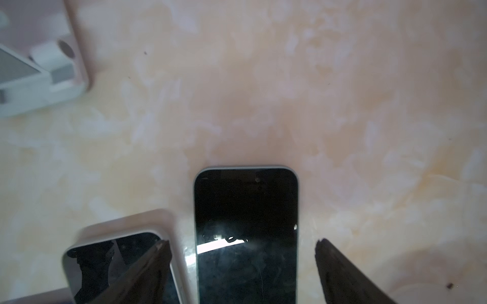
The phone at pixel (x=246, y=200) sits 3.2cm from the gripper's fingertips.
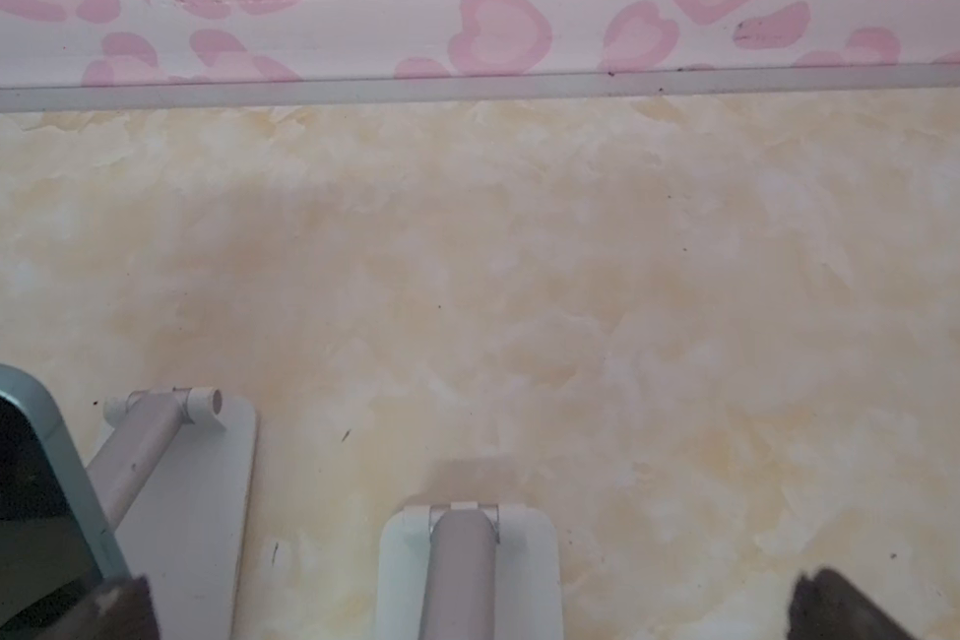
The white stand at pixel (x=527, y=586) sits 15.5cm from the gripper's fingertips.
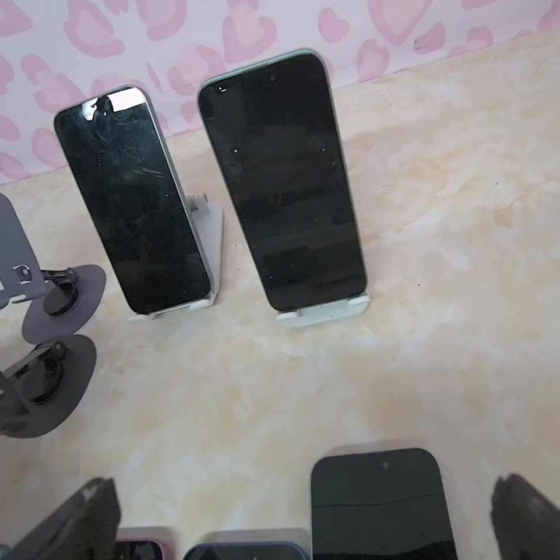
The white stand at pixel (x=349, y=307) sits 18.5cm from the gripper's fingertips.
